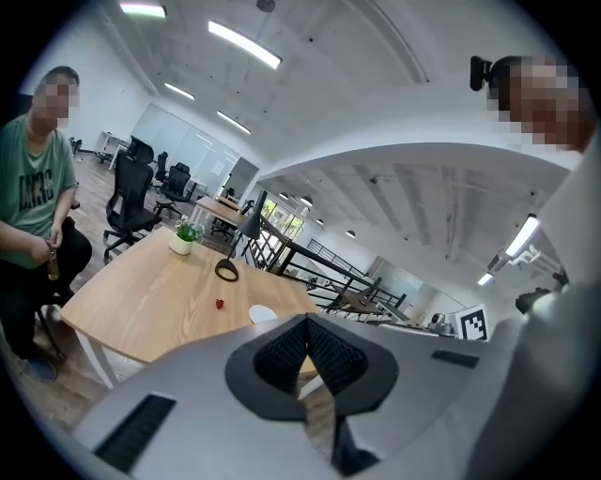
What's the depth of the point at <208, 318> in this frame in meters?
about 0.42 metres
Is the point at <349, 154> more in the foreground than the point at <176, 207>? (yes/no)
yes
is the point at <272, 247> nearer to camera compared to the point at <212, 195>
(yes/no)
yes
